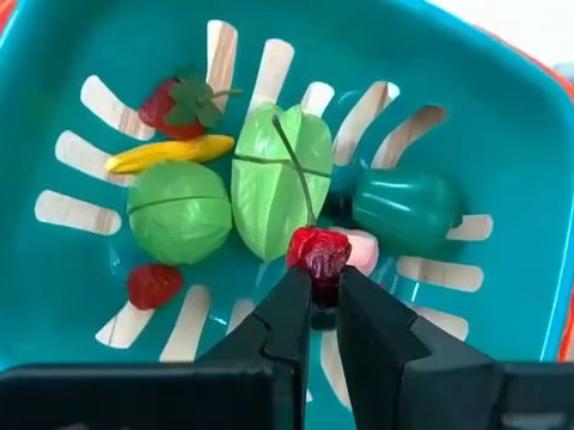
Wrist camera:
Between the small dark red ball at 317,253 and point 177,98, the distance is 12.8 centimetres.
Looking through the camera, the strawberry at 177,105 is about 19.3 centimetres away.
In this image, the depth of point 264,290 is roughly 21.8 centimetres.
From the viewpoint of this photo, the small dark red ball at 317,253 is 10.4 centimetres away.
Comparing how far point 343,159 and point 69,350 are from the camera, the farther is point 343,159.
The estimated distance from point 364,363 to the strawberry at 177,105 is 16.0 centimetres.
The distance between the lens and point 364,363 is 7.6 centimetres.
